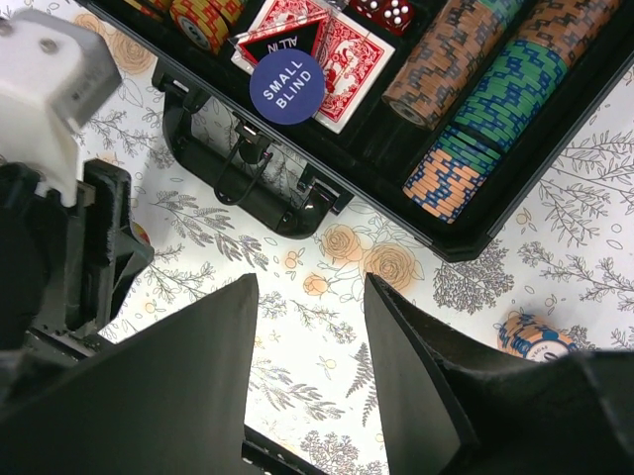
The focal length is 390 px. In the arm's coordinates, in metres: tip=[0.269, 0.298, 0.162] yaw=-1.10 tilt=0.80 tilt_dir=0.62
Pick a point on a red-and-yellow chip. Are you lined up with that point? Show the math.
Red-and-yellow chip: pixel (199, 20)
Going straight down, the gripper lands at: (342, 243)
Gap right in the picture ~ -0.086 m
Gap up in the picture ~ 0.148 m
Picture right, in the arm's axes = (cos(yaw), sin(yaw)) = (cos(-1.10), sin(-1.10)) = (0.454, -0.891)
Picture up, in the arm's axes = (-sin(yaw), cos(yaw)) = (0.891, 0.454)
Move = gap right * picture right + gap up * picture up = -0.086 * (0.454, -0.891) + 0.148 * (0.891, 0.454) = (0.093, 0.144) m
Target = tip + move = (0.269, 0.298) + (0.093, 0.144) = (0.362, 0.442) m
Distance to move = sqrt(0.093**2 + 0.144**2) = 0.171 m
Lined up (within 0.02 m)? 0.171 >= 0.02, so no
